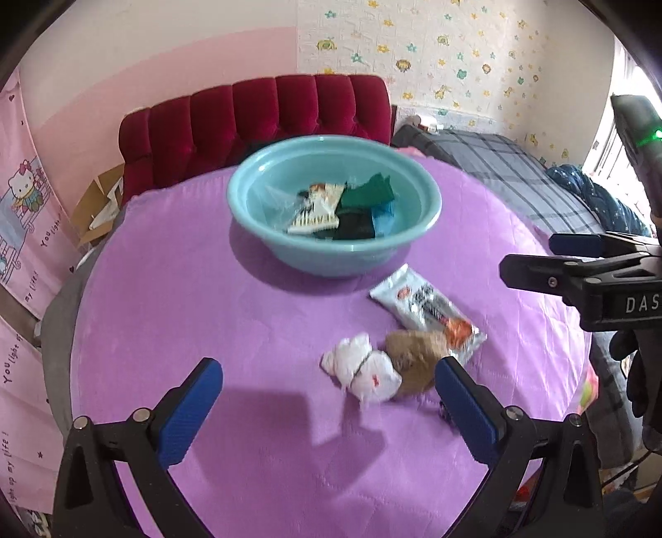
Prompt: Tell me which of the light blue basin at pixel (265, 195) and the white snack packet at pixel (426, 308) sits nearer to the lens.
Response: the white snack packet

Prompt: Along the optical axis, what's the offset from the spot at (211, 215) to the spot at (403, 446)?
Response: -17.7 centimeters

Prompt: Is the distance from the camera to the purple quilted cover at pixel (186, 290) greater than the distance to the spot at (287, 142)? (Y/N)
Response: N

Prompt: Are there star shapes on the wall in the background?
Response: Yes, the back wall is decorated with small stars.

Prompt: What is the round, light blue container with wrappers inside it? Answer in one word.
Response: Basin

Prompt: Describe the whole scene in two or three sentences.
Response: A light blue basin holding several packets and crumpled items sits on a round surface with a purple quilted cover, with a silvery packet and crumpled white and brown items in front of it. Black gripper jaws with blue pads reach in from the bottom, and another gripper is visible on the right. Behind are a red tufted headboard, a plaid-covered bed and a pink curtain with cartoon characters.

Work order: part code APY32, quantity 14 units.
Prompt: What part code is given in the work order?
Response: The part code is APY32.

